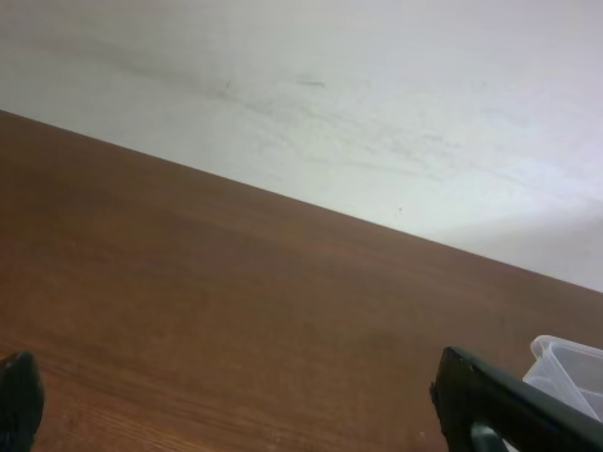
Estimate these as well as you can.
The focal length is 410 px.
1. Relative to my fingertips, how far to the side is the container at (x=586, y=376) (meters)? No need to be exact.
0.24 m to the right, more or less.
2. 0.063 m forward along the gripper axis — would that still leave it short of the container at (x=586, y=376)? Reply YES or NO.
YES.
